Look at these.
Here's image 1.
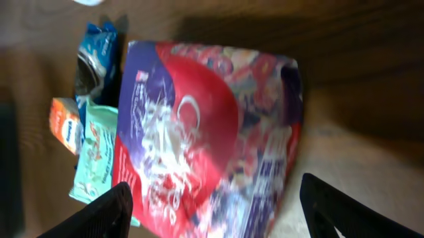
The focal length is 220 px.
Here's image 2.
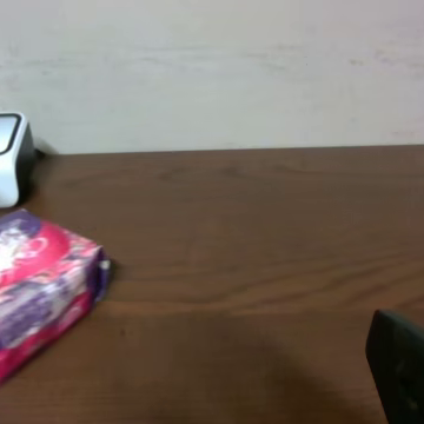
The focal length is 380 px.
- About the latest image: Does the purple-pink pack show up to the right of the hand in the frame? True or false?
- False
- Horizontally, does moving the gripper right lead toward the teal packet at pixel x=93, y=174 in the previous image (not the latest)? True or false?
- False
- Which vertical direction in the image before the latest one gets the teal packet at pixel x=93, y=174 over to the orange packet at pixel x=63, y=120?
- Up
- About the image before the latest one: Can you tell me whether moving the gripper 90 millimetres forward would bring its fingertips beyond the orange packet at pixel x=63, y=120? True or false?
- False
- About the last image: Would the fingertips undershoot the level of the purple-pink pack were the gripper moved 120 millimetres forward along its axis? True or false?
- True
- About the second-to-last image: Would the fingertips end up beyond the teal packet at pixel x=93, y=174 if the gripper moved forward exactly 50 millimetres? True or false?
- False
